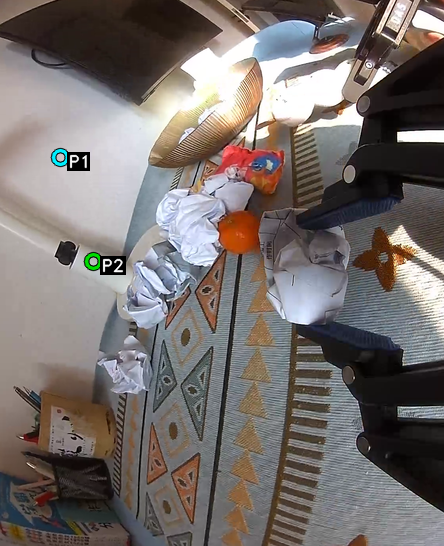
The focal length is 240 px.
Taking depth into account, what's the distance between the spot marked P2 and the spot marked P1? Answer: Roughly 261 mm in a straight line.
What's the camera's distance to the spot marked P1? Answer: 380 mm.
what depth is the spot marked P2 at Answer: Looks like 337 mm.
